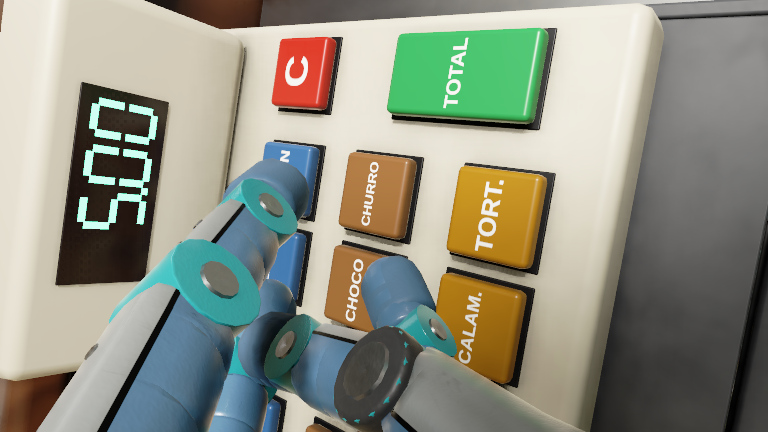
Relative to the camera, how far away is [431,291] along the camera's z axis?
0.280 meters

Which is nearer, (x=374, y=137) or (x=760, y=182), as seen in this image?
(x=760, y=182)

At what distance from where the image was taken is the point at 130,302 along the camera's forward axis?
0.225ft

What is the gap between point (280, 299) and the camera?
0.133m

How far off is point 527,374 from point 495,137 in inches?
4.32

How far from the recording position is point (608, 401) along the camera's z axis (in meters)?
0.260

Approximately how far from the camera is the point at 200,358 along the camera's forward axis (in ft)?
0.207

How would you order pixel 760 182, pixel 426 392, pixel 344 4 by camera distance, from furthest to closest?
pixel 344 4, pixel 760 182, pixel 426 392

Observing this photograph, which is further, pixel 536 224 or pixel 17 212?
pixel 17 212

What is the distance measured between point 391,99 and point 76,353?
22.7 centimetres

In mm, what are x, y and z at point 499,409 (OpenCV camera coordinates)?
(13, 21, 60)

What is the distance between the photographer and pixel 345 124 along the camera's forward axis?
1.052 feet

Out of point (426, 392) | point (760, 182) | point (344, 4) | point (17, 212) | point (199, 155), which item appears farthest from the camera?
point (344, 4)

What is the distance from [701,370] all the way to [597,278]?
0.201 feet

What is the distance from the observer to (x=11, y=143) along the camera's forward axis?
11.61 inches

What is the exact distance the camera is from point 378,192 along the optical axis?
290mm

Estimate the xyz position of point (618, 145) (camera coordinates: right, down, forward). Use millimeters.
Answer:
(98, -29, 232)

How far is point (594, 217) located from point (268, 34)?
0.242m

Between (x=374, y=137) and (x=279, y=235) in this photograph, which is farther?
(x=374, y=137)

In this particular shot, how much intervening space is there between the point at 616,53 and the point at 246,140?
23.7cm

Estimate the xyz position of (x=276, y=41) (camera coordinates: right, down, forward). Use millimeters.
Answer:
(-70, -113, 360)

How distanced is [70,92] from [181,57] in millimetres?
69

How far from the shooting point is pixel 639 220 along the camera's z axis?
0.840ft
